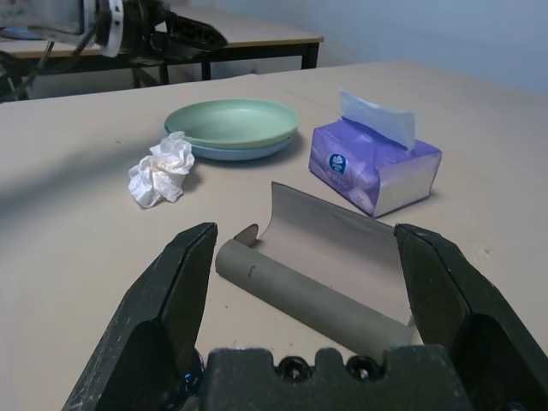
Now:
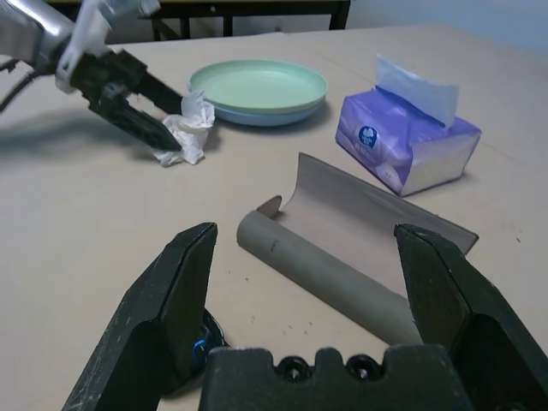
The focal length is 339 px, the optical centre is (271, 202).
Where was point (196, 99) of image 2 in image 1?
[176, 140]
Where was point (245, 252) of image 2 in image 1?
[223, 280]
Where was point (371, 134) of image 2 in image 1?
[340, 161]
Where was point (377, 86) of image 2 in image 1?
[343, 117]
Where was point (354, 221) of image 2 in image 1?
[329, 243]
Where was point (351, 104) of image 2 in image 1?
[320, 134]
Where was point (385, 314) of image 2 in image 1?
[362, 330]
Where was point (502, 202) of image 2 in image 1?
[469, 217]
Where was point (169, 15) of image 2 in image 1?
[147, 64]
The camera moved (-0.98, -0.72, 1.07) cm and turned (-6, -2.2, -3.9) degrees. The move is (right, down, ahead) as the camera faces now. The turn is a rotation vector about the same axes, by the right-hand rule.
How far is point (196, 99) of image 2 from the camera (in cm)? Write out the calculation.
Match in image 1: (176, 140)
Lens distortion: small
With the camera's turn undone = (176, 140) rotated by (6, 2.2, 3.9) degrees = (193, 97)
Disparity in x = 193 − 196 = -3 px, too small to triangulate
Estimated depth ≈ 36.1 cm
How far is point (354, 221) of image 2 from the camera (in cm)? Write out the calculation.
Match in image 1: (329, 243)
Lens distortion: small
With the camera's turn undone = (329, 243) rotated by (6, 2.2, 3.9) degrees = (340, 212)
Disparity in x = 340 − 354 = -14 px
Pixels from centre = 340 − 271 = 69 px
Depth = (focal length × move right − pixels from centre × move ahead) ÷ disparity = (339 × (-0.98) − 69 × 1.07) ÷ (-14) = (-332.22 − 73.83) ÷ (-14) = -406.05 ÷ (-14) = 29.0 cm
